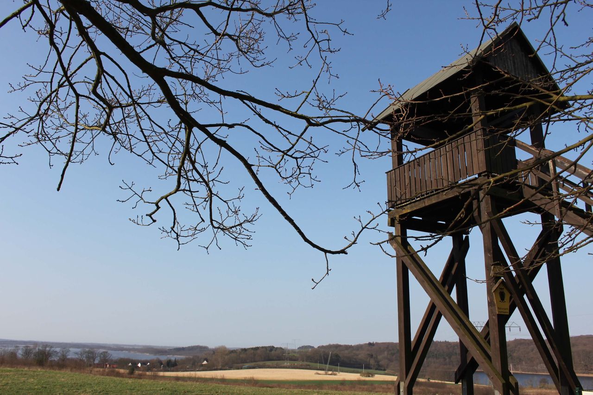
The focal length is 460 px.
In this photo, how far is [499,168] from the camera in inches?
272

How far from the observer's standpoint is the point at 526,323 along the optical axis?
22.4 ft

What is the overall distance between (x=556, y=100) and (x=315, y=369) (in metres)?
82.4

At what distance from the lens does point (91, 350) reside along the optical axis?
256ft

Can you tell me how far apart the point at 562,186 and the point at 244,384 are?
138ft

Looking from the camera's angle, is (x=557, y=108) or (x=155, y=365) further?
(x=155, y=365)

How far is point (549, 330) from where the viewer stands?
7051mm

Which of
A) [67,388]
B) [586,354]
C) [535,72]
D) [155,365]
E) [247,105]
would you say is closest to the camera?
[247,105]

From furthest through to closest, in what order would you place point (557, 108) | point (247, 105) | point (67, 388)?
point (67, 388) > point (247, 105) > point (557, 108)

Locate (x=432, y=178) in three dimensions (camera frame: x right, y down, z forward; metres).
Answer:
(2.24, -0.32, 7.56)

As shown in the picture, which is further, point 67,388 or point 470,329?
point 67,388

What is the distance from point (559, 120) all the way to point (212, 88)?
2676mm

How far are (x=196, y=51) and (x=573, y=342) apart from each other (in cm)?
4772

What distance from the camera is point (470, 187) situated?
3982mm

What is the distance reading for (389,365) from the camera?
78125 millimetres

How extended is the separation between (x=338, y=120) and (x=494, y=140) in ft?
15.4

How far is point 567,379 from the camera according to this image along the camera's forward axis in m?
6.77

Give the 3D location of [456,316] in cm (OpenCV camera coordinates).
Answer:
(239, 178, 688)

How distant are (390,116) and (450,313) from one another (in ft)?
12.3

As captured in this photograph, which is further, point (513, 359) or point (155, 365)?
point (155, 365)

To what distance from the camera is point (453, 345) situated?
5497 cm

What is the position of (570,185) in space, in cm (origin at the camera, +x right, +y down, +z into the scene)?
(337, -15, 565)

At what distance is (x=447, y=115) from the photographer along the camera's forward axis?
3.96m
